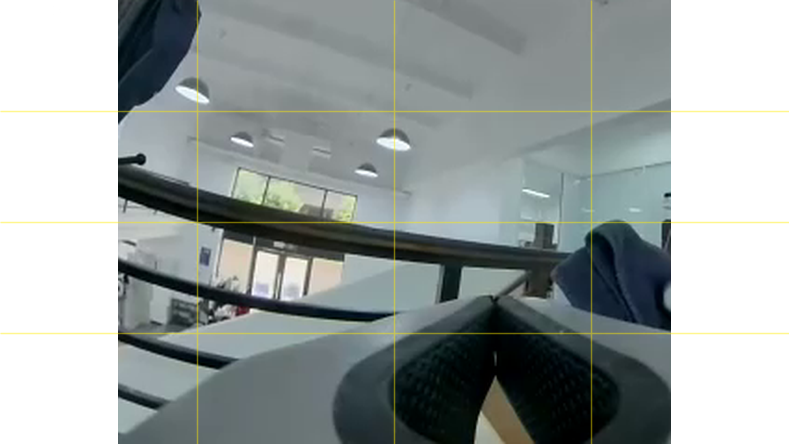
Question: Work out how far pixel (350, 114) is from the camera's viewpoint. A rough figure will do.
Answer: about 6.7 m

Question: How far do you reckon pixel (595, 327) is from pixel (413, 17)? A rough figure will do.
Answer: about 5.0 m

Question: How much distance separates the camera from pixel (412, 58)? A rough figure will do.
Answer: about 4.9 m

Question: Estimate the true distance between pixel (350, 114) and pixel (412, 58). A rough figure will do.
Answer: about 2.3 m

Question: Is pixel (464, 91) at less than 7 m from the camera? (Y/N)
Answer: Y

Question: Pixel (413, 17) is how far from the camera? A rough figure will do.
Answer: about 3.9 m

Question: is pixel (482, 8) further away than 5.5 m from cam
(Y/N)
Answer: N

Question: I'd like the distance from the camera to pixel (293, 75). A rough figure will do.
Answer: about 5.7 m

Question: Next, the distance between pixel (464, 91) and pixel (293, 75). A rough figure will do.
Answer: about 3.7 m

